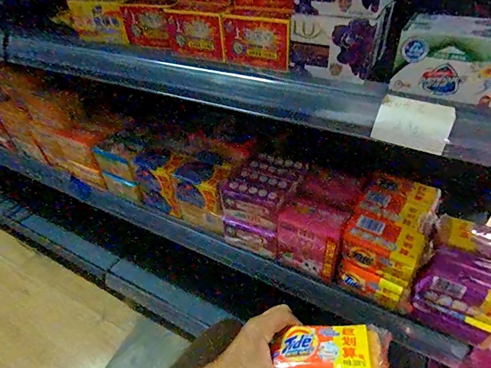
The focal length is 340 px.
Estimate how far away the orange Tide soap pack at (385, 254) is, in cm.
53.5
